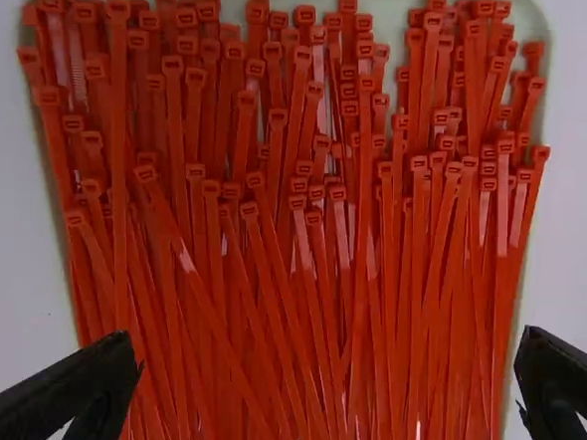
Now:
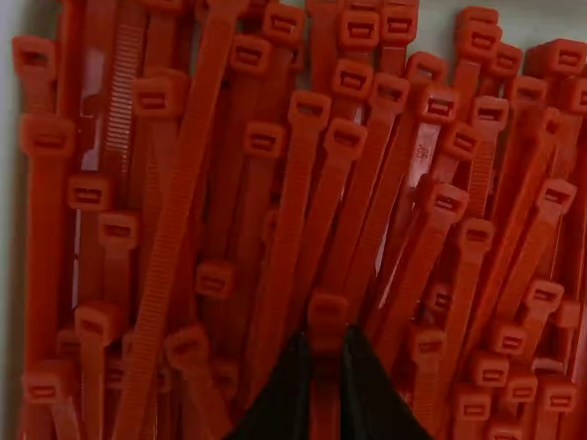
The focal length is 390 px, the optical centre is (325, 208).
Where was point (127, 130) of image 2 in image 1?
[84, 88]
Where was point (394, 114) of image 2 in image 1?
[215, 60]
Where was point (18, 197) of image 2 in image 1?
[37, 130]
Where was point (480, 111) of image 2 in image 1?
[267, 50]
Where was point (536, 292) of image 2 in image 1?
[317, 142]
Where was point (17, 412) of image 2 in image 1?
[64, 239]
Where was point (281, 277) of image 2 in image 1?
[177, 150]
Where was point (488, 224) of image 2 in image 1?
[282, 110]
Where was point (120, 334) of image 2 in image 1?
[105, 190]
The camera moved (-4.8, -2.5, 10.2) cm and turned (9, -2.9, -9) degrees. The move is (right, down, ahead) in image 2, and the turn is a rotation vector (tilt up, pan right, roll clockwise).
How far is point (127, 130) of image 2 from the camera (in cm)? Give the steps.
Match in image 1: (84, 88)
Lens distortion: small
With the camera's turn undone = (84, 88) rotated by (-9, 2.9, 9) degrees = (135, 123)
Parallax in x = 135 - 127 = 8 px, too small to triangulate
Estimated depth: about 9.0 cm
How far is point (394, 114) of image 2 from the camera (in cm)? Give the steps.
Match in image 1: (215, 60)
Lens distortion: small
With the camera's turn undone = (215, 60) rotated by (-9, 2.9, 9) degrees = (259, 115)
Parallax in x = 259 - 394 = -135 px
Pixels from centre = 259 - 325 = -66 px
Depth = (focal length * move right - pixels from centre * move ahead) / parallax = (390 * (-4.8) - (-66) * 10.2) / (-135) = (-1872 - (-673.2)) / (-135) = -1198.8 / (-135) = 8.9 cm
